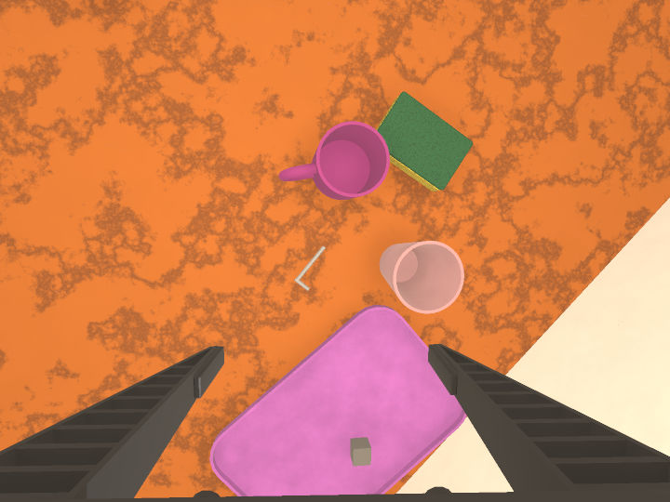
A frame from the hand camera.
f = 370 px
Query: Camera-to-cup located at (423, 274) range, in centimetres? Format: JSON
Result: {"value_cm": 42.9}
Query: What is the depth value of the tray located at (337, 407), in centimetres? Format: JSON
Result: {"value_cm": 45.5}
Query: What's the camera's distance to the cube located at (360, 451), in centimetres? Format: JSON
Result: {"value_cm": 44.1}
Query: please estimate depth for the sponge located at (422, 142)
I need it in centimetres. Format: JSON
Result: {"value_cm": 40.8}
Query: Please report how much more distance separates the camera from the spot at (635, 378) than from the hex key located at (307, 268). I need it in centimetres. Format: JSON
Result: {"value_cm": 23.8}
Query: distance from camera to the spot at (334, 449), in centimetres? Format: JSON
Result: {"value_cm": 46.0}
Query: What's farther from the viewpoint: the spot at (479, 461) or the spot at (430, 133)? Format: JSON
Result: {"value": "spot at (479, 461)"}
